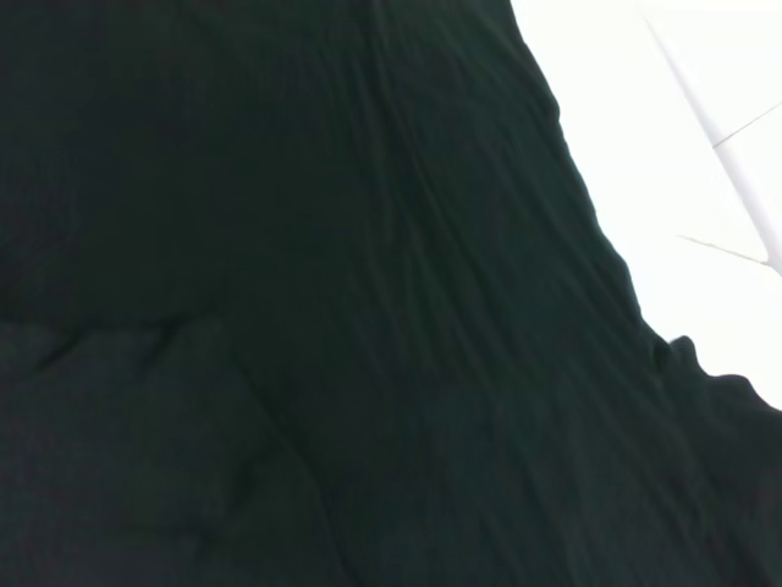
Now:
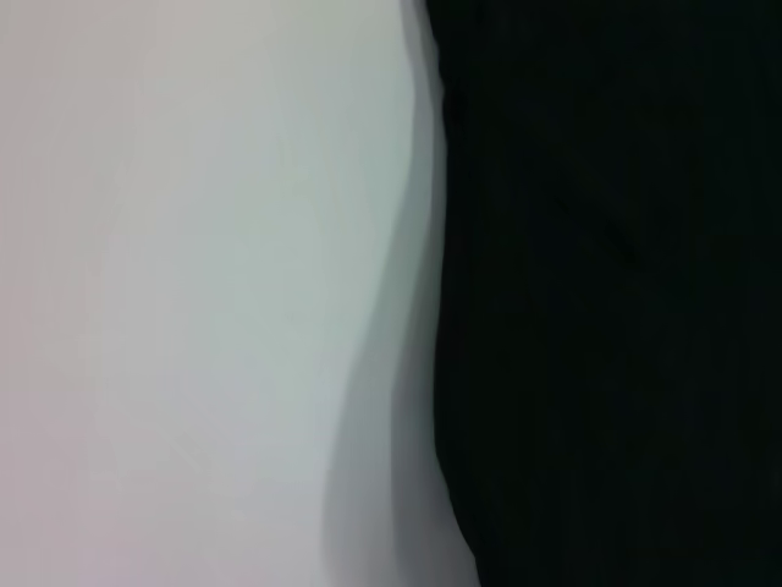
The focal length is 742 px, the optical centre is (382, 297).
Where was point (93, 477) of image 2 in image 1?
out of view
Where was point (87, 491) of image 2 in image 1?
out of view
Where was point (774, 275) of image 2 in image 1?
[391, 482]
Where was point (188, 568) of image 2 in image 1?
out of view
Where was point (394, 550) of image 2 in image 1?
out of view
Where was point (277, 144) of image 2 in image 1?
out of view
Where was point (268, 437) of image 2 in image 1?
out of view
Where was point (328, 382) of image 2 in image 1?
out of view
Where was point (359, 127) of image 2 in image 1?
out of view
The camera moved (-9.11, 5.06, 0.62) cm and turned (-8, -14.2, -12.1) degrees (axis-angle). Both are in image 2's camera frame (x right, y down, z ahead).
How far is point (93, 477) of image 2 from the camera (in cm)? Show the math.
In image 1: out of view, so can't triangulate
Estimated depth ≈ 15.6 cm
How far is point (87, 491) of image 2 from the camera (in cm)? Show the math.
In image 1: out of view, so can't triangulate
Estimated depth ≈ 15.5 cm
